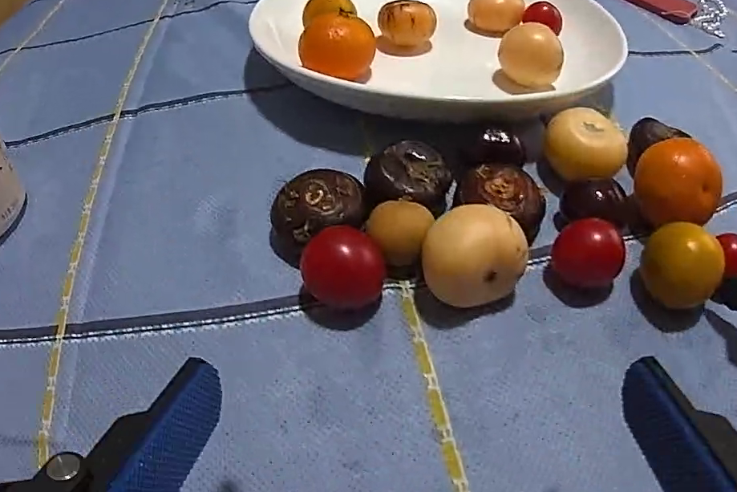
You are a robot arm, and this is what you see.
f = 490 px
Trimming the picture from its right side, which would disappear sooner: the pale tan fruit @ (x=474, y=250) or the small red tomato @ (x=340, y=264)? Return JSON. Answer: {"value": "the pale tan fruit"}
If I'm looking into the lens and want the small red tomato @ (x=340, y=264) moved next to the pale tan fruit @ (x=474, y=250), do I move it to my left or right? Return JSON. Answer: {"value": "left"}
